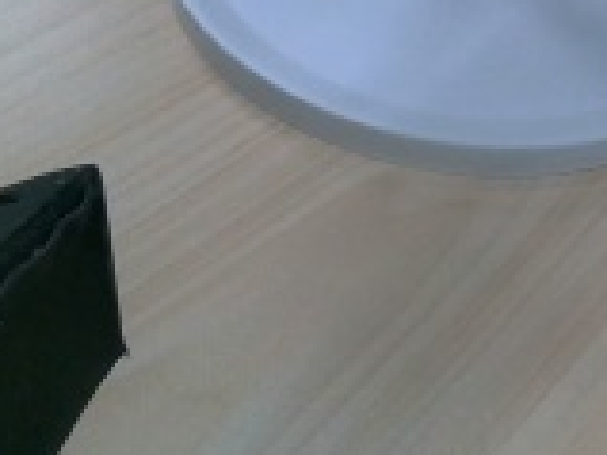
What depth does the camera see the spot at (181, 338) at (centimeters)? 19.6 cm
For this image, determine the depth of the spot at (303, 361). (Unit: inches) 7.6 in
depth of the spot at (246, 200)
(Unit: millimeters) 219 mm
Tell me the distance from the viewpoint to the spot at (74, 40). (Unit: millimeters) 252 mm
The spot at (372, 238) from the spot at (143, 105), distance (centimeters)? 7.7 cm
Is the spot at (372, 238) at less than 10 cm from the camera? no
